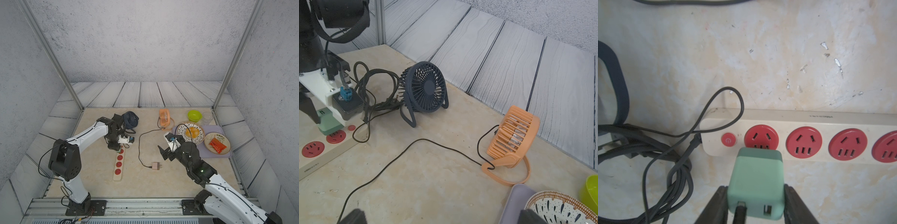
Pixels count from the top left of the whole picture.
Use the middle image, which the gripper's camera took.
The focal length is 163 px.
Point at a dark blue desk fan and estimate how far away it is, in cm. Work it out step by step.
Pixel: (423, 87)
Edges: (406, 69), (432, 112)
Size in the image = sqrt((432 - 406)**2 + (112 - 69)**2) = 50 px
Actual size ~ 12.3 cm
Distance = focal length * actual size / size in the image = 163 * 12.3 / 50 = 40.1 cm
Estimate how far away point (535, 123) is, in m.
0.33
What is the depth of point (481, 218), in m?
0.32
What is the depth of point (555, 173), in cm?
43.3
